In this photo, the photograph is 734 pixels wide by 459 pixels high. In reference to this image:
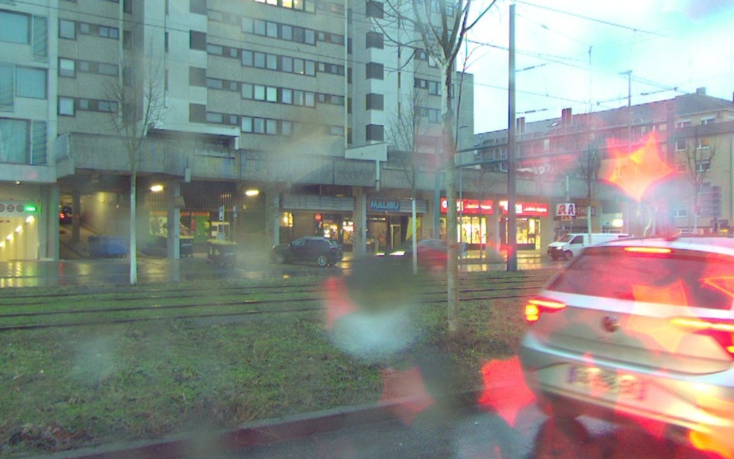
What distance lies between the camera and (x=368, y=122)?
60.4 metres

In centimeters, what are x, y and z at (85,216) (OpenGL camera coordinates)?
(-2457, 102, -5395)

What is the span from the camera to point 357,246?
48239 mm

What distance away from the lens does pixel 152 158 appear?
1360 inches

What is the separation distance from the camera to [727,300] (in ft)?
13.5

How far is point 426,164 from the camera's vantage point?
1977 inches

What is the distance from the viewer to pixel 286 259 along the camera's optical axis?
3665cm

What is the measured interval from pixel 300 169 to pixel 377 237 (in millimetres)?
14320

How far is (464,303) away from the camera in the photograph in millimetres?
11721

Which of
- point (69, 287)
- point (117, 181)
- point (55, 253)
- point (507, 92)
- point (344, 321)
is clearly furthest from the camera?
point (117, 181)

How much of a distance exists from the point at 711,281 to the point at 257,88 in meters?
54.1

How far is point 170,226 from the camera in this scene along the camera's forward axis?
127ft

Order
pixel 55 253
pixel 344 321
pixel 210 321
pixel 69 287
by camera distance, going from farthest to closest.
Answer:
1. pixel 55 253
2. pixel 69 287
3. pixel 344 321
4. pixel 210 321

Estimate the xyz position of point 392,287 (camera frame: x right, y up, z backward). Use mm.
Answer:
(520, -1210, -14465)

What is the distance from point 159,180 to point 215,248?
892 centimetres

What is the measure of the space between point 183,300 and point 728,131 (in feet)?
297

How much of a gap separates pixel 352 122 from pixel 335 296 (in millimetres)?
51026

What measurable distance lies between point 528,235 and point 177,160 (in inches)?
1657

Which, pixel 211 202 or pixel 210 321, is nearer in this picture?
pixel 210 321

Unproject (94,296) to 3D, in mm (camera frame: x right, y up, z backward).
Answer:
(-5014, -1192, -11425)

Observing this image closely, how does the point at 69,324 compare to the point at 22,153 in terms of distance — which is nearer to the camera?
the point at 69,324

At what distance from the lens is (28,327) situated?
7.58 meters

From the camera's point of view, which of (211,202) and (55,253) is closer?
(55,253)
